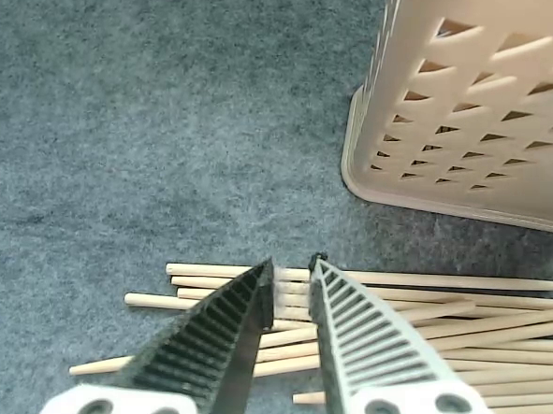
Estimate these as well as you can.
When you look at this picture and think about how far things are from the camera, which would you say is nearer, the spot at pixel (113, 232) or the spot at pixel (376, 393)?
the spot at pixel (376, 393)
I want to know how far the spot at pixel (49, 302) is from the camera.
21.1 centimetres
Checking: how far is the spot at pixel (547, 290) from my camera right now?
20.3 centimetres
What's the distance between the spot at pixel (49, 302) and the spot at pixel (376, 393)?
19.0 centimetres
distance the spot at pixel (113, 232) and the spot at pixel (547, 290)
21.9 centimetres
Which is more close to camera, the spot at pixel (80, 19) or the spot at pixel (318, 410)?
the spot at pixel (318, 410)
Where along the depth axis is the spot at pixel (10, 336), counting from the camera?
20.6 centimetres
How far is the spot at pixel (80, 19) from the spot at pixel (10, 336)?
18.9 centimetres
